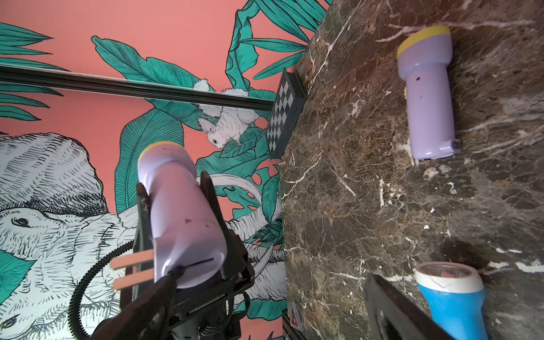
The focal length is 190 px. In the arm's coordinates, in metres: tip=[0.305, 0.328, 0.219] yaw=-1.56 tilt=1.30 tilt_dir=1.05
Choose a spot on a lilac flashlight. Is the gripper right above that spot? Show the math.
Lilac flashlight: pixel (425, 51)
Where the gripper would land: (516, 245)
Error right in the image ≈ -0.038 m
Error up in the image ≈ 0.172 m
Image right, in the arm's axes = (cos(yaw), sin(yaw)) = (cos(-1.56), sin(-1.56)) = (0.011, -1.000)
Image up, in the arm's axes = (-sin(yaw), cos(yaw)) = (1.000, 0.011)
Move = error right · image right + error up · image up = -0.038 · (0.011, -1.000) + 0.172 · (1.000, 0.011) = (0.172, 0.040) m
Goal = tip + move = (0.305, 0.328) + (0.172, 0.040) = (0.477, 0.368) m
Distance to move = √(0.172² + 0.040²) = 0.177 m
Lined up (within 0.02 m)? 0.177 ≥ 0.02, so no
